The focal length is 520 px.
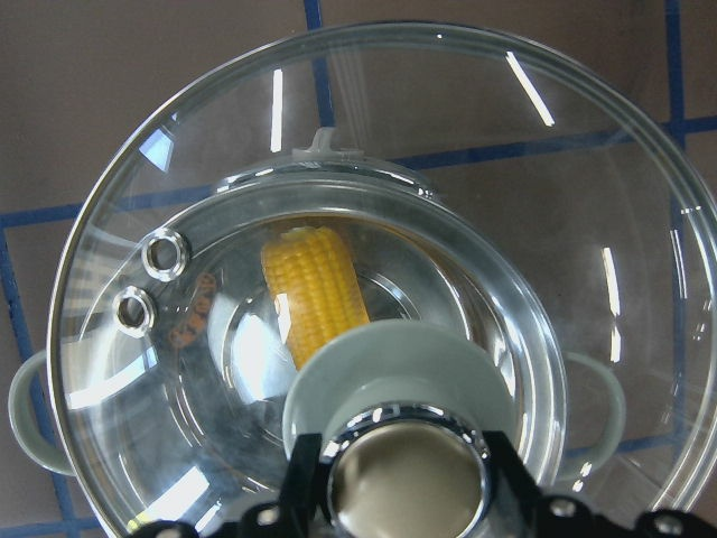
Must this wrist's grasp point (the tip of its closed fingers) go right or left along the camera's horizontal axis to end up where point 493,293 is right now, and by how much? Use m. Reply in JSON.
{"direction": "right", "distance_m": 0.048}

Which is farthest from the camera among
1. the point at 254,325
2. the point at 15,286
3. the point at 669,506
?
the point at 15,286

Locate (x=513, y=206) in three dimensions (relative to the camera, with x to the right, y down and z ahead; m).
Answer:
(0.108, -0.043, 0.377)

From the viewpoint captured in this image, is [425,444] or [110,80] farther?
[110,80]

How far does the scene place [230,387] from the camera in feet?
0.900

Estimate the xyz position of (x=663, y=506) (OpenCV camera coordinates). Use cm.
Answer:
(11.5, 9.3, 19.9)

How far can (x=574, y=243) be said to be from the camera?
372 millimetres

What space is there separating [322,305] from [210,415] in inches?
3.07

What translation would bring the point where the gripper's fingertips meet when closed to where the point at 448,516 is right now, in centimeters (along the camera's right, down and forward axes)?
(1.0, 0.3, -2.9)

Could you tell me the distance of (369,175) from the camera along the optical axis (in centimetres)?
22.3

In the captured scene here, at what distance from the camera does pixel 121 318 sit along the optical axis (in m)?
0.198

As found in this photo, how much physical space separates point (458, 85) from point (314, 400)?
27.1 cm

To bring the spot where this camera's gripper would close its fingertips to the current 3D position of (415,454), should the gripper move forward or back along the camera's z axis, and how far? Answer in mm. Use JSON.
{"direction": "back", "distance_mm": 28}

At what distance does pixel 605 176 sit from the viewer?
35.3 centimetres

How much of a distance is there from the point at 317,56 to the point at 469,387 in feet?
0.403

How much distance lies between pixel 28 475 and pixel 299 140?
329mm

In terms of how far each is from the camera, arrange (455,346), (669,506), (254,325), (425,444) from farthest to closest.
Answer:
(254,325) > (669,506) > (455,346) > (425,444)

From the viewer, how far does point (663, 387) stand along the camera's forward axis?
0.381 meters

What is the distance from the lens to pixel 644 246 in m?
0.358

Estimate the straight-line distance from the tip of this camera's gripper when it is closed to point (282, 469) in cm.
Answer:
11.1

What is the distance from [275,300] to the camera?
0.277 m

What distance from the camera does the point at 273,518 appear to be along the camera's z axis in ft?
0.354

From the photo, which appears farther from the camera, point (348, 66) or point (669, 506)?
point (348, 66)

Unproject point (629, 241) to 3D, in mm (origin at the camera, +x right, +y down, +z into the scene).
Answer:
(184, -17, 360)

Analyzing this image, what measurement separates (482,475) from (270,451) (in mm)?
164

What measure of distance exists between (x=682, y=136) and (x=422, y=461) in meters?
0.344

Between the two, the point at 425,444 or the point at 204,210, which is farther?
the point at 204,210
